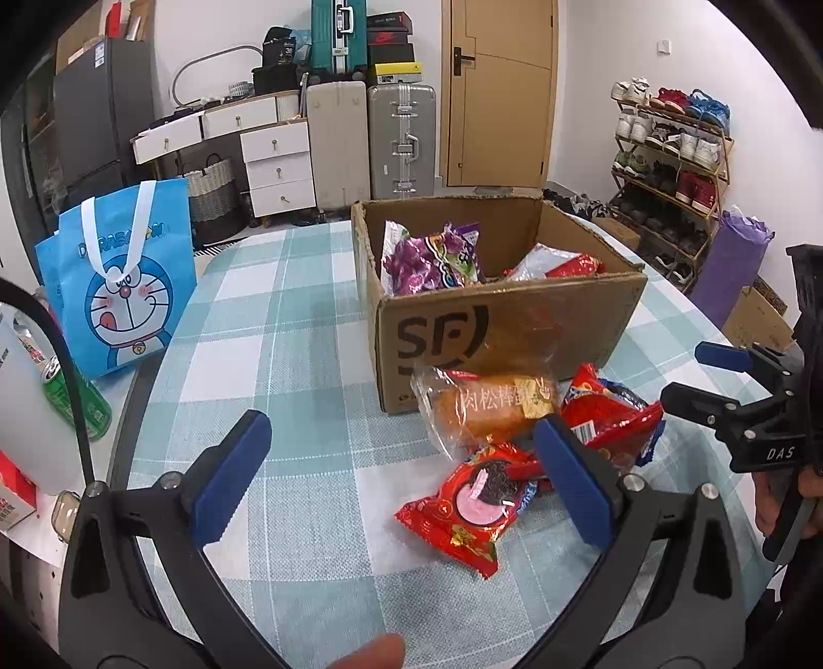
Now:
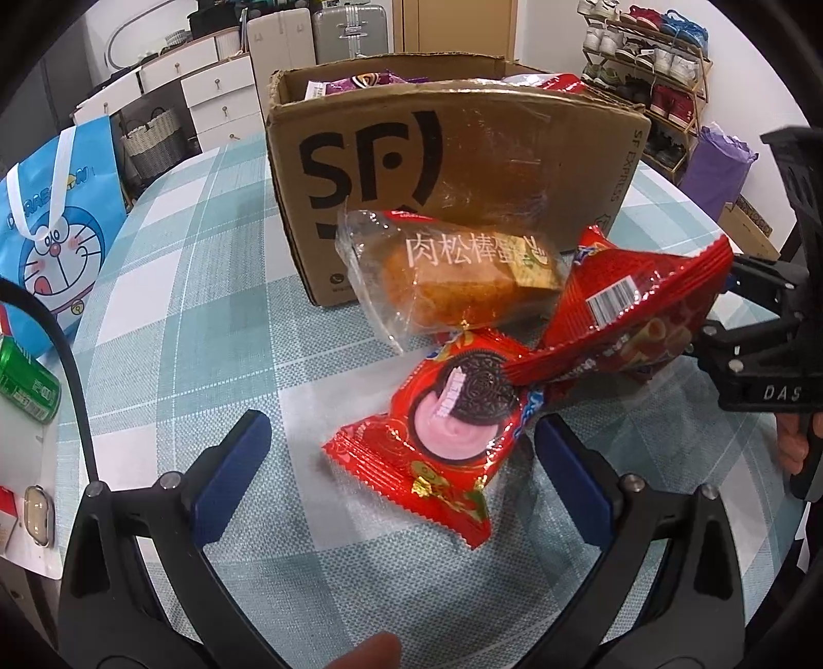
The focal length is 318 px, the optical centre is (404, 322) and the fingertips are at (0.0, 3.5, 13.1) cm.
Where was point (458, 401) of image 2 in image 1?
[483, 490]
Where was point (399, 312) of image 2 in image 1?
[452, 435]
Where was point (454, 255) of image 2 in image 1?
[487, 403]
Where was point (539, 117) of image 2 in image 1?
[556, 300]
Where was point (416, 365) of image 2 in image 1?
[457, 466]
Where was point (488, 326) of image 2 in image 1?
[504, 440]
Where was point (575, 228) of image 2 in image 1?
[576, 363]
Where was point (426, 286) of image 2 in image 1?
[468, 423]
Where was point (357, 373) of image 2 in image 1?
[412, 463]
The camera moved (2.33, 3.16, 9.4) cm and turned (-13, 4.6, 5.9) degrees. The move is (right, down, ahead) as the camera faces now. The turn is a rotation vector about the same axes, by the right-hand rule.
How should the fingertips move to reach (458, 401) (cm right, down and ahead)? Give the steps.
Match in image 1: (483, 490)
Lens distortion: too large to triangulate
Estimated depth: about 14.1 cm
Right of the camera = (x - centre x) * depth / focal length = (458 - 404) * 14.1 / 318 = 2.4 cm
Down from the camera = (y - centre y) * depth / focal length = (401 - 322) * 14.1 / 318 = 3.5 cm
Offset = (right, down, depth) - fingertips = (2.4, 3.5, 14.1) - (0.0, 3.5, 13.1) = (2.4, 0.0, 1.0) cm
Between the fingers? maybe
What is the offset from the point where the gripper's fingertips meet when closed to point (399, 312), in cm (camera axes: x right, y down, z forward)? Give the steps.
Match in image 1: (452, 435)
Lens distortion: too large to triangulate
Estimated depth: about 14.1 cm
Right of the camera = (x - centre x) * depth / focal length = (399 - 404) * 14.1 / 318 = -0.2 cm
Down from the camera = (y - centre y) * depth / focal length = (312 - 322) * 14.1 / 318 = -0.4 cm
Offset = (right, down, depth) - fingertips = (-0.2, -0.4, 14.1) - (0.0, 3.5, 13.1) = (-0.2, -3.9, 1.0) cm
Between the fingers? no
